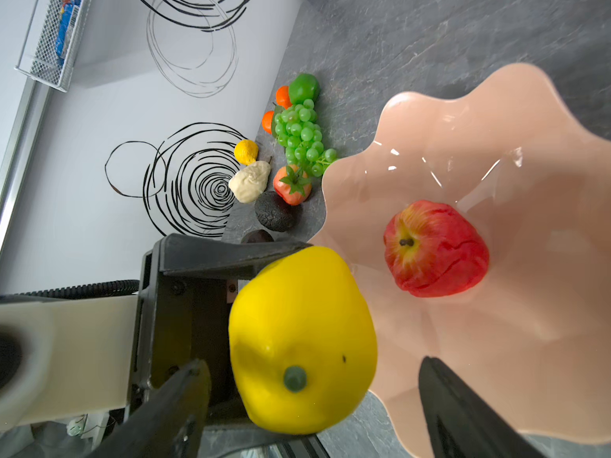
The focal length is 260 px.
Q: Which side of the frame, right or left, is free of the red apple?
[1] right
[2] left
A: 2
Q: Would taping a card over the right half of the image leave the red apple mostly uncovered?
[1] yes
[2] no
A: 2
